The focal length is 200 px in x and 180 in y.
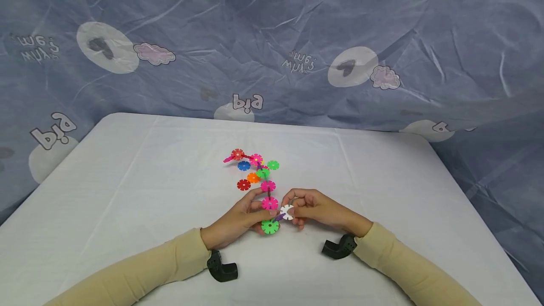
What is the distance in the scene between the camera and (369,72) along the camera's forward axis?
55.2 cm

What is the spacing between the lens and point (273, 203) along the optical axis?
1.316 ft

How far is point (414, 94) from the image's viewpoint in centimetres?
46.5

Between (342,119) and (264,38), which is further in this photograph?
(342,119)

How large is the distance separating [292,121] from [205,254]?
53.5 cm

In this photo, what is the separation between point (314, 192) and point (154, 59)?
0.533 metres

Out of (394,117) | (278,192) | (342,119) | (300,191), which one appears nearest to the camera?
(300,191)

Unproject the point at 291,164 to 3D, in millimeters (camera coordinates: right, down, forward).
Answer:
(66, 35, 535)

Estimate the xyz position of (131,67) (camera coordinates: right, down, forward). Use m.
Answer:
(-0.356, -0.253, 0.532)

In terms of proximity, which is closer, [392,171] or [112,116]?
[392,171]

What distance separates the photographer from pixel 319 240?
1.322 ft

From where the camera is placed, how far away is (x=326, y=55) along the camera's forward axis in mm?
519

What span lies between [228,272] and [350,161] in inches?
16.29

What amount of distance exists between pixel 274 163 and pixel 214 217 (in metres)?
0.208

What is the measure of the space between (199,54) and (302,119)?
0.392m

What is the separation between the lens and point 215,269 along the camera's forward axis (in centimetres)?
32.8

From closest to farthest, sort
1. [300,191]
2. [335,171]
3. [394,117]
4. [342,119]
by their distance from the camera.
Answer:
1. [300,191]
2. [335,171]
3. [394,117]
4. [342,119]

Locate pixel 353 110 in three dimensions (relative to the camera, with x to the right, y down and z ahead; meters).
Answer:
(0.268, -0.145, 0.616)

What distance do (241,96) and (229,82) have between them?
62 millimetres

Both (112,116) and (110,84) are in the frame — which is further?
(112,116)

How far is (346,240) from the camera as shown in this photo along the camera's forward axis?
358 mm

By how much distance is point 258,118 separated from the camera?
690 mm

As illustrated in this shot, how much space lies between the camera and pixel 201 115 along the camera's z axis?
0.677 metres
